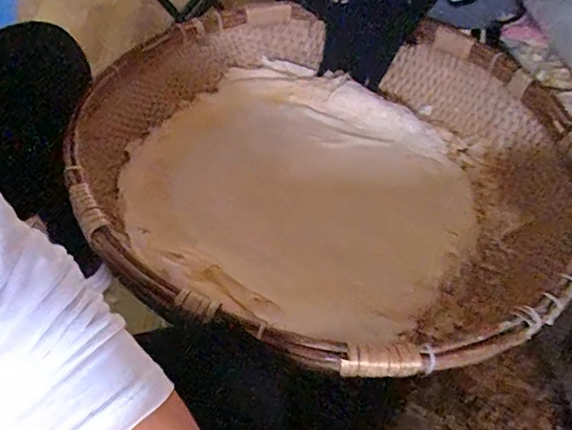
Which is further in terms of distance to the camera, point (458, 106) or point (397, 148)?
point (458, 106)

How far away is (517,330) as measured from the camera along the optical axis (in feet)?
1.448

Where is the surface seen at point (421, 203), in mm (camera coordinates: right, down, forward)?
(238, -21, 809)

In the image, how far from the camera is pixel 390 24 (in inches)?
35.92

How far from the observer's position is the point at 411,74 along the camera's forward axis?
98.0 centimetres

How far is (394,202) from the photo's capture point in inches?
31.75

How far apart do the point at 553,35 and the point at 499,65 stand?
10.6cm

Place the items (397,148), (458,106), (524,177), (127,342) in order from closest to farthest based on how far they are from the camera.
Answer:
(127,342) → (524,177) → (397,148) → (458,106)

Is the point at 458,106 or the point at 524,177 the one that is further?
the point at 458,106

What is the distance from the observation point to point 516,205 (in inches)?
29.39

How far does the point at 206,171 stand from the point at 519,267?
54.8 cm

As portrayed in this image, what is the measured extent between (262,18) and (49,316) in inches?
33.50

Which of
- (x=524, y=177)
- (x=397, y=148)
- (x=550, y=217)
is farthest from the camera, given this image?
(x=397, y=148)

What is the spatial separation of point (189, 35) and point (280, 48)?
189 millimetres

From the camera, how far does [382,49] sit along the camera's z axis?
3.139 ft

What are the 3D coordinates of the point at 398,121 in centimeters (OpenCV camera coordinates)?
(21.0, -17.4, 86.1)

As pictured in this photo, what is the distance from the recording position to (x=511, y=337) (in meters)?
0.439

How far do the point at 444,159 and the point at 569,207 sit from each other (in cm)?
23.9

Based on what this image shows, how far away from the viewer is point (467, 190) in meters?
0.797

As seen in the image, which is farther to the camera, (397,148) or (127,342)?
(397,148)

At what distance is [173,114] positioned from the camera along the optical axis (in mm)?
881

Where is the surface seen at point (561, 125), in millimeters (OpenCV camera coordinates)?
(424, -137, 699)

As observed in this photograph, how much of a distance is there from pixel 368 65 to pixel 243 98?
29.6 centimetres
